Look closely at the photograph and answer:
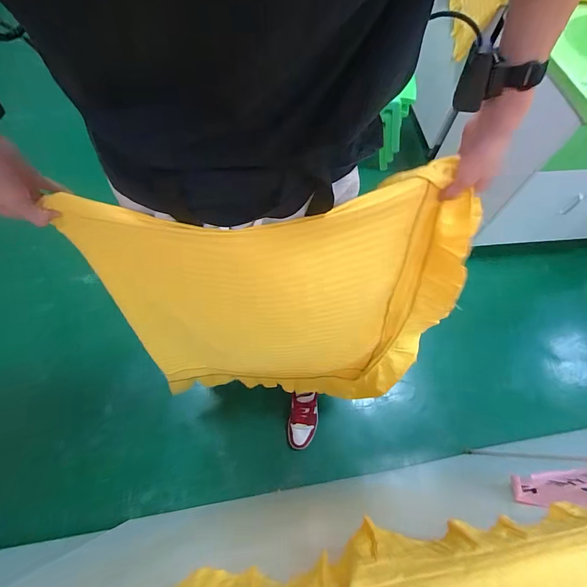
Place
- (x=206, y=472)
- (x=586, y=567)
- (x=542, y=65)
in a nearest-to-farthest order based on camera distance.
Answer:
(x=542, y=65) → (x=586, y=567) → (x=206, y=472)

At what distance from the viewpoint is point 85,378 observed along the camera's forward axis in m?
1.029

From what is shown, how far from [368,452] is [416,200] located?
1.021m

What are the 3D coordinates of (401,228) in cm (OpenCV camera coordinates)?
(18.2, -10.9, 55.0)

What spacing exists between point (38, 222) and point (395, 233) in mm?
543

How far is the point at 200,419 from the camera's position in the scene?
4.106 feet

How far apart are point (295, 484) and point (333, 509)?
151 mm

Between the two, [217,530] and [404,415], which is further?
[404,415]

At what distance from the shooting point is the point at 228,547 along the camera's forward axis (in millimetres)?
1064

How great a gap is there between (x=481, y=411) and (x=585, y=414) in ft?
2.242

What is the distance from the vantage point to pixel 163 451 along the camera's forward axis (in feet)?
3.899

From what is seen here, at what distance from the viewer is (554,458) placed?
96.6cm

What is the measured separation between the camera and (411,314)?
2.345 feet

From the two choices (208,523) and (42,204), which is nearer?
(42,204)

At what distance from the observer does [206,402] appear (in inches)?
50.04

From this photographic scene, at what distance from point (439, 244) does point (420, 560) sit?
1.424 ft

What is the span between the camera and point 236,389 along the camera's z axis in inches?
51.34

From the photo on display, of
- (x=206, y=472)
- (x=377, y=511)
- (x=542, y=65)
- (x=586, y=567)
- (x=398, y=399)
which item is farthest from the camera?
(x=398, y=399)

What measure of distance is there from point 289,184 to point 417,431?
1170 mm

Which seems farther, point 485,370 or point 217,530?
point 485,370

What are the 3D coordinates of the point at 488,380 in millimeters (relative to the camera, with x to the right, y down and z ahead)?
(828, 370, 1389)

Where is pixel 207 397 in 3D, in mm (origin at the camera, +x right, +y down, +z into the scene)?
(-336, 406, 1276)

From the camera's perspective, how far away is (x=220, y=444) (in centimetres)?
124.0
